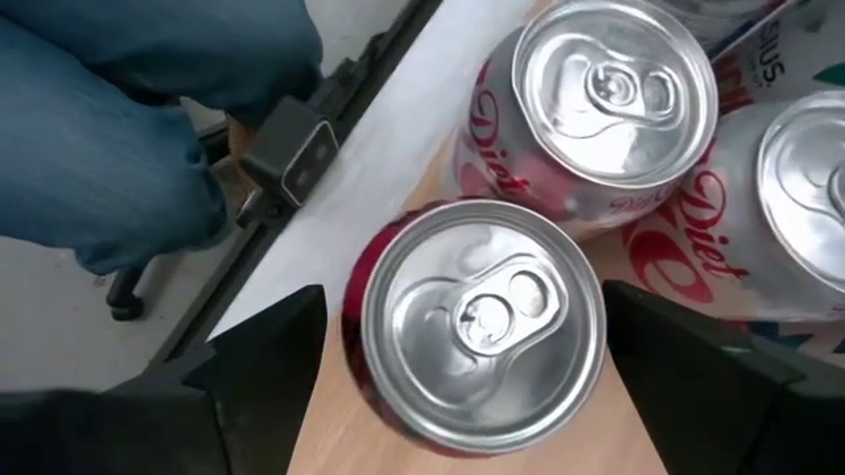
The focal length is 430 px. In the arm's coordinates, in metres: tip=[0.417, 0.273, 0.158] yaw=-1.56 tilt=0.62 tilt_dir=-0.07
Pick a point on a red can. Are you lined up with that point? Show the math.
Red can: at (469, 323)
Going straight down, the gripper lands at: (462, 311)
Error right in the image ≈ -0.001 m
Error up in the image ≈ -0.004 m
Image right, in the arm's axes = (cos(yaw), sin(yaw)) = (cos(-1.56), sin(-1.56)) = (0.011, -1.000)
Image up, in the arm's axes = (-sin(yaw), cos(yaw)) = (1.000, 0.011)
Move = error right × image right + error up × image up = -0.001 × (0.011, -1.000) + (-0.004) × (1.000, 0.011) = (-0.004, 0.001) m
New position = tip + move = (0.417, 0.273) + (-0.004, 0.001) = (0.413, 0.274) m
Length of the move = √((-0.004)² + 0.001²) = 0.004 m
Lined up (within 0.02 m)? 0.004 < 0.02, so yes
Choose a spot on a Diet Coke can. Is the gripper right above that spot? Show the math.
Diet Coke can: at (594, 98)
Going straight down, the gripper lands at: (462, 311)
Error right in the image ≈ 0.034 m
Error up in the image ≈ 0.053 m
Image right, in the arm's axes = (cos(yaw), sin(yaw)) = (cos(-1.56), sin(-1.56)) = (0.011, -1.000)
Image up, in the arm's axes = (-sin(yaw), cos(yaw)) = (1.000, 0.011)
Move = error right × image right + error up × image up = 0.034 × (0.011, -1.000) + 0.053 × (1.000, 0.011) = (0.053, -0.033) m
New position = tip + move = (0.417, 0.273) + (0.053, -0.033) = (0.470, 0.240) m
Length of the move = √(0.053² + (-0.033)²) = 0.062 m
Lined up (within 0.02 m)? 0.062 ≥ 0.02, so no
